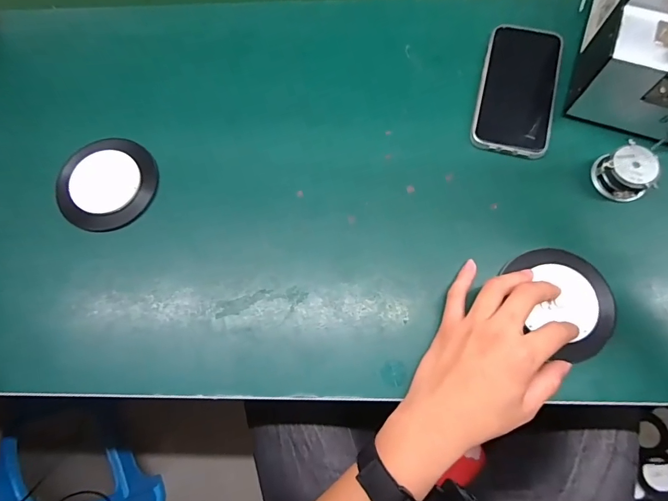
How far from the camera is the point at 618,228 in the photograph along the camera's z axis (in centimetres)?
38.7

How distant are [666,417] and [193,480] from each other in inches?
46.44

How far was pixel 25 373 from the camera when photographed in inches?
13.59

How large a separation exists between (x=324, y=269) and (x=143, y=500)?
90.7 centimetres

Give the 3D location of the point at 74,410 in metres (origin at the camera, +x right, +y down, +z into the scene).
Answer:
(-0.524, 0.324, 0.783)

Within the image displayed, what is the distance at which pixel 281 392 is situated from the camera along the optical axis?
339 millimetres

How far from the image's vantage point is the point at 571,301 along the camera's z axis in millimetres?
353

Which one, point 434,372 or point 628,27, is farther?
point 628,27

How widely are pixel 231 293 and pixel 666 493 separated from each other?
1122 millimetres

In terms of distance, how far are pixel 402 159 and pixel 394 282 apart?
0.128 m

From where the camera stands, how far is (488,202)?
388mm

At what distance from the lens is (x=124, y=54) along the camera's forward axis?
1.584 feet

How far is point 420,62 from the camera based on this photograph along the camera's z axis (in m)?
0.443

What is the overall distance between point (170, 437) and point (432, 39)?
1.034m

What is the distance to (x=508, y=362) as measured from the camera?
292 mm

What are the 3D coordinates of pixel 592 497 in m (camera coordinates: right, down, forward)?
(0.284, 0.272, 0.433)

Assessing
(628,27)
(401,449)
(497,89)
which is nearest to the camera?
(401,449)

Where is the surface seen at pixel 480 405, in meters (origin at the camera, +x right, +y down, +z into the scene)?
(0.108, 0.115, 0.292)

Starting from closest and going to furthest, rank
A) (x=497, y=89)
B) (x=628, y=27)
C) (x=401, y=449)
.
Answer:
(x=401, y=449)
(x=628, y=27)
(x=497, y=89)

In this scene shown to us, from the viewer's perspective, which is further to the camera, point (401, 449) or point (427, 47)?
point (427, 47)

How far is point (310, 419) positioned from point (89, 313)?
0.884 ft

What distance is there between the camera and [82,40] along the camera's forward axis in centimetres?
48.3

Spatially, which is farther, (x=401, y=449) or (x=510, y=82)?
(x=510, y=82)
